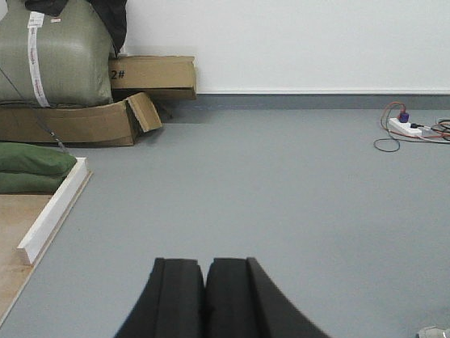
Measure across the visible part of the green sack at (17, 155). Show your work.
True size ≈ 12.8 cm
Opposite edges: (16, 172), (18, 143)
Size in the image = √((18 - 16)² + (172 - 143)²) = 29 px
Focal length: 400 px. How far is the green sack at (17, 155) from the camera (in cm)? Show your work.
Depth = focal length · true size / size in the image = 400 · 12.8 / 29 = 176.6 cm
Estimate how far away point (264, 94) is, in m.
2.597
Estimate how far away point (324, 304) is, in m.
1.261
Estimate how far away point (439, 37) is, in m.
2.348
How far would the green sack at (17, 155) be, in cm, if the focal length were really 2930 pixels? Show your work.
Depth = focal length · true size / size in the image = 2930 · 12.8 / 29 = 1293.2 cm
